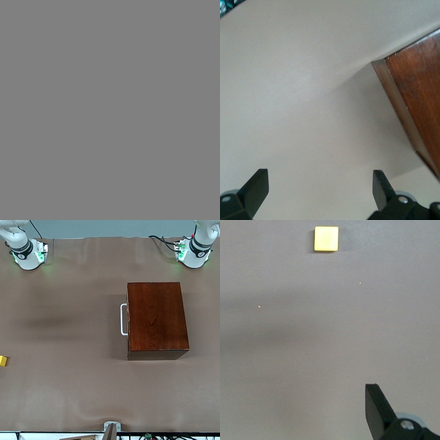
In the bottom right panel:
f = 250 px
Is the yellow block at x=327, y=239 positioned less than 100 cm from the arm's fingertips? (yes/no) Yes.
